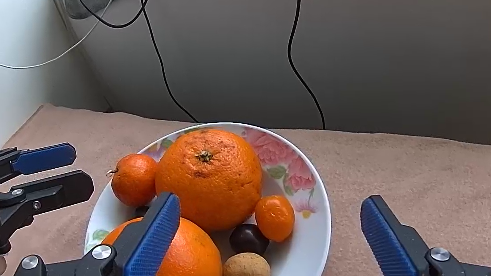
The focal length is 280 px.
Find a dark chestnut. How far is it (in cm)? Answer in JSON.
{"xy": [248, 239], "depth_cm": 15.6}
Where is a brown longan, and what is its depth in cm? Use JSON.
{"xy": [245, 273], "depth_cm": 13.2}
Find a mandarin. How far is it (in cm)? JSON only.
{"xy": [132, 179], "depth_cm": 17.2}
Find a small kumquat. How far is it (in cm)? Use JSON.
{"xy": [274, 217], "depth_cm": 15.4}
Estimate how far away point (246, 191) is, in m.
0.160
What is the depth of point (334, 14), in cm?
29.5
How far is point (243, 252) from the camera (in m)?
0.155
